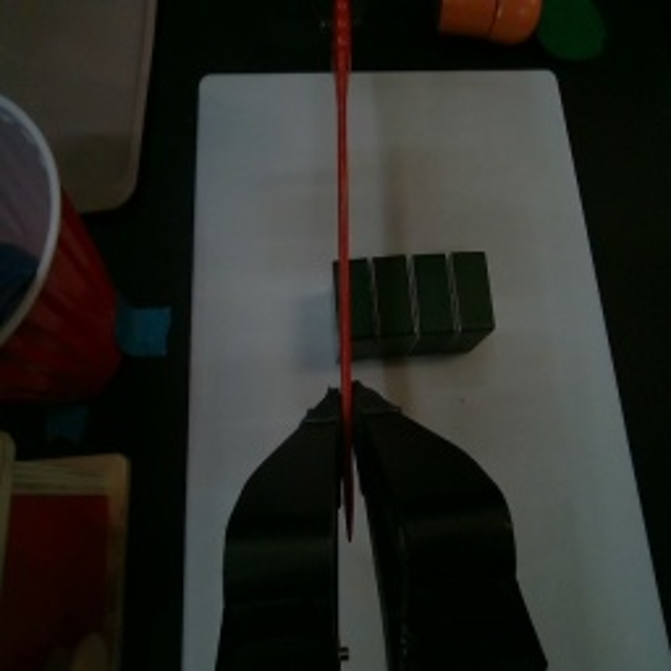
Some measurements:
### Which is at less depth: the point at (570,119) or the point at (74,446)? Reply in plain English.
The point at (570,119) and the point at (74,446) differ in depth, and the closer of them is the point at (74,446).

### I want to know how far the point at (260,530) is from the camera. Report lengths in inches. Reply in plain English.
The range from the camera to the point at (260,530) is 2.8 inches.

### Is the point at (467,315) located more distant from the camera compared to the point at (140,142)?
No.

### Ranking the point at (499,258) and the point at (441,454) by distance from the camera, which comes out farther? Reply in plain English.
Of the point at (499,258) and the point at (441,454), the more distant from the viewpoint is the point at (499,258).

